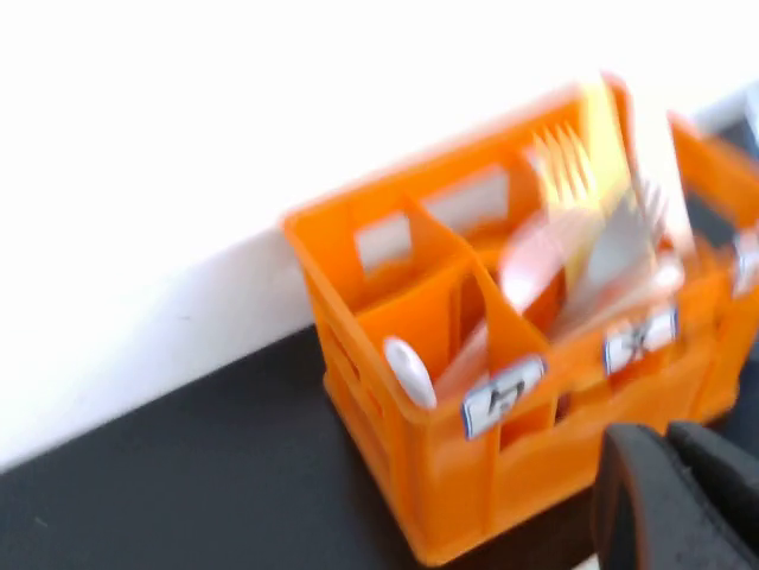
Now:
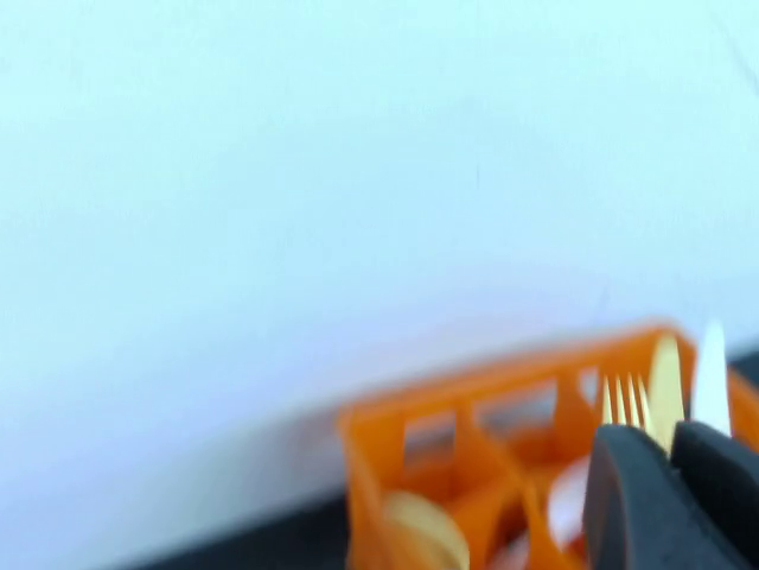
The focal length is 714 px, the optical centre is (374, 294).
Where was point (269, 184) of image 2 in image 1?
out of view
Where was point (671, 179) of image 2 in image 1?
out of view
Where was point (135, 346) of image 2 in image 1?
[75, 173]
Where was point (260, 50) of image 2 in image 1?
out of view
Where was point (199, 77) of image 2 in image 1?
out of view
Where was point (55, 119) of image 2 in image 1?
out of view
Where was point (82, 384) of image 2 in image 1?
[30, 219]
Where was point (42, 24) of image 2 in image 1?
out of view
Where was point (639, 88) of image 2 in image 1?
out of view
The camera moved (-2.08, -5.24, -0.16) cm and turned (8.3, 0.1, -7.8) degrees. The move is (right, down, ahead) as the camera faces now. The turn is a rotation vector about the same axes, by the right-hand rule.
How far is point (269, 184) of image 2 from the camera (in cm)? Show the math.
Match in image 1: out of view, so can't triangulate
Estimated depth ≈ 33.8 cm
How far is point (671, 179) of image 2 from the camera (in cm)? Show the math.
Match in image 1: out of view, so can't triangulate
Estimated depth ≈ 44.9 cm
